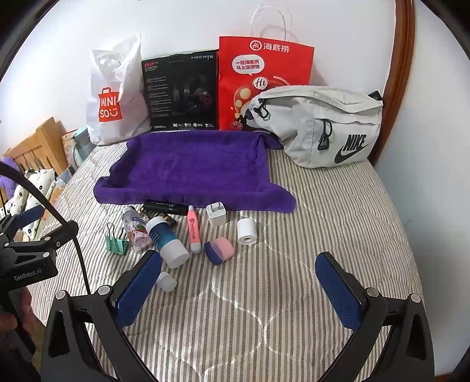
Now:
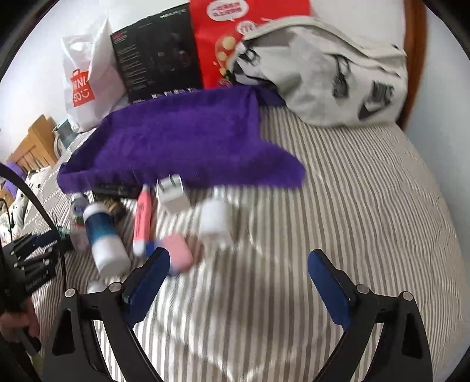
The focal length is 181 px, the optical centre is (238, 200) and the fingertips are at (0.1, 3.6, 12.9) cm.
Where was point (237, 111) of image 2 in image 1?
[248, 152]
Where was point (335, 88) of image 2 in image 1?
[320, 144]
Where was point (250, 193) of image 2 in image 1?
[262, 215]
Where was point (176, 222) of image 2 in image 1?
[217, 230]
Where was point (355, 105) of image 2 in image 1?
[333, 153]
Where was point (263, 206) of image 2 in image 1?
[270, 223]
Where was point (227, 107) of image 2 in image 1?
[240, 147]
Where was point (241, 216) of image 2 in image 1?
[258, 228]
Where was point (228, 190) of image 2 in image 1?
[249, 212]
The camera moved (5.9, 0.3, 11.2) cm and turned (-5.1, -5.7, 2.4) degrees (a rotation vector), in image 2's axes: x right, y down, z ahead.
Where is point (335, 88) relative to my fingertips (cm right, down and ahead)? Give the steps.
Same point in image 1: (320, 144)
Lens distortion: too large to triangulate
Depth by eye: about 18.8 cm
Right of the camera: about 13.3 cm
Down from the camera: about -15.3 cm
Offset = (right, down, depth) - fingertips = (13.3, -15.3, 18.8) - (0.1, 3.6, 12.9) = (13.2, -18.9, 5.9) cm
Between the fingers? no
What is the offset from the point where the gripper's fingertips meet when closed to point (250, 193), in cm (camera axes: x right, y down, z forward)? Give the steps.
Same point in image 1: (262, 215)
Lens distortion: small
Without the rotation = (262, 215) rotated by (5.1, 5.7, -2.4) degrees = (281, 198)
Shift in x = 281 - 250 = 31 px
Pixels from centre = 281 - 238 = 43 px
Depth = (focal length * move right - pixels from centre * move ahead) / shift = (181 * 5.9 - 43 * 11.2) / 31 = (1067.9 - 481.6) / 31 = 586.3 / 31 = 18.9 cm
Right of the camera = (x - centre x) * depth / focal length = (250 - 238) * 18.9 / 181 = 1.3 cm
Down from the camera = (y - centre y) * depth / focal length = (193 - 200) * 18.9 / 181 = -0.7 cm
Offset = (right, down, depth) - fingertips = (1.3, -0.7, 18.9) - (0.1, 3.6, 12.9) = (1.2, -4.3, 6.0) cm
Between the fingers? no
